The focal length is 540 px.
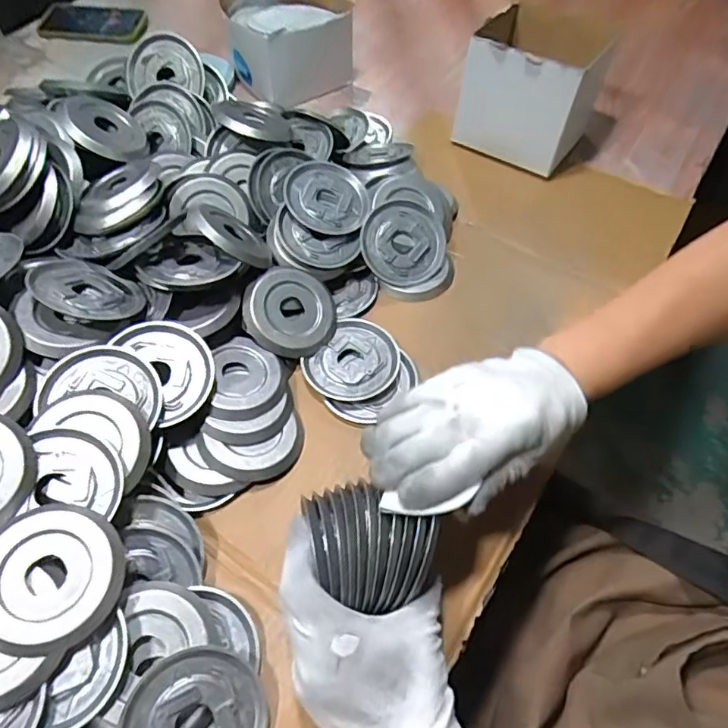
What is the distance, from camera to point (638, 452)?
1.336 meters

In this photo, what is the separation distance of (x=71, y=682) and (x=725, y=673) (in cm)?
39.9

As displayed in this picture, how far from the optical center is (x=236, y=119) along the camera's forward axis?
0.550 m

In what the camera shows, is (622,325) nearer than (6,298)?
Yes

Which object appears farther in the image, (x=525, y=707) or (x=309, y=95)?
(x=309, y=95)

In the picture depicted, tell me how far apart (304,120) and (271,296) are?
25.2 centimetres

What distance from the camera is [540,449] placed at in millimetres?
368

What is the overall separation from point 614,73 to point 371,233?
509mm

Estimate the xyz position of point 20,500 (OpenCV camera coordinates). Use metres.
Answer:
(-0.221, 0.088, 0.345)

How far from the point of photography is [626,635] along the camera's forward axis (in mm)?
441

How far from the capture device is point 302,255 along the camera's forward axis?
517 mm

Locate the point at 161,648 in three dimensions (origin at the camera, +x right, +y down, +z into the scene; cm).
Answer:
(-12.9, 18.1, 34.5)

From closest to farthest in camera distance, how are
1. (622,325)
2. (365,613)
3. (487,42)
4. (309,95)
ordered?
1. (365,613)
2. (622,325)
3. (487,42)
4. (309,95)

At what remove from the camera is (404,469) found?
33.8 centimetres

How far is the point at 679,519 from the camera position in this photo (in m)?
1.222

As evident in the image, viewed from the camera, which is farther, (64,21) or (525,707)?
(64,21)

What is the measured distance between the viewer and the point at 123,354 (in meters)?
0.411

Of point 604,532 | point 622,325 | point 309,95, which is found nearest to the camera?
point 622,325

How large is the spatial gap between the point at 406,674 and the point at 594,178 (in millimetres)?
576

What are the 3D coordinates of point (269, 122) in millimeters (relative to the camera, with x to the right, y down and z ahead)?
(-101, -258, 576)

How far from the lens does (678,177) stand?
668 millimetres

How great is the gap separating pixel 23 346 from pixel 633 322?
0.442 m

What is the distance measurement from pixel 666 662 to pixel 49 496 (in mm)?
414
